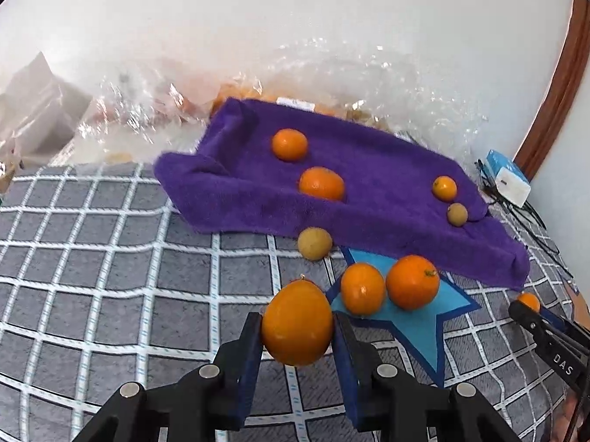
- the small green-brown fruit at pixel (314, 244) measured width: 1.0 in.
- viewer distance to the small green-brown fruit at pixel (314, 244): 7.6 in.
